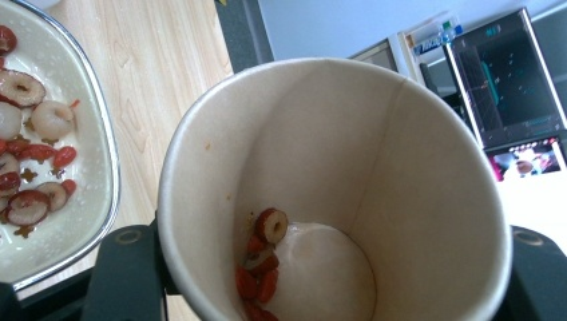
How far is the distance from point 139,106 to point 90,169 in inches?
7.15

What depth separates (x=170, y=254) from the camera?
6.0 centimetres

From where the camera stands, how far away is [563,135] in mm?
1296

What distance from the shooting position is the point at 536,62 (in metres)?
1.290

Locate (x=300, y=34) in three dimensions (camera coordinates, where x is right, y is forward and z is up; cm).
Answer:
(9.1, 151.6, 66.0)

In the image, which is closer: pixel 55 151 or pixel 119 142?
pixel 55 151

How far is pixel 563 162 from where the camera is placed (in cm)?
132.3

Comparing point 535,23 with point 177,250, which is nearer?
point 177,250

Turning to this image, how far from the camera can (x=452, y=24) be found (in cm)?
124.0

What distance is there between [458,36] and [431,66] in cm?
29.9

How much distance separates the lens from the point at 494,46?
1.365 m

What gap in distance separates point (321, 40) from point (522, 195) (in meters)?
1.269

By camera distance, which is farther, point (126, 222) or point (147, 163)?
point (147, 163)

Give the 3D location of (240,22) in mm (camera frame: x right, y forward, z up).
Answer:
(-232, 1577, 753)

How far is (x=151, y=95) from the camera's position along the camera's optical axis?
1.119 feet

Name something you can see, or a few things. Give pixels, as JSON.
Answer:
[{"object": "paper cup", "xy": [333, 187]}]

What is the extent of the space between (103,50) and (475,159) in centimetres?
35.7

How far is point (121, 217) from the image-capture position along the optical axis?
279 mm
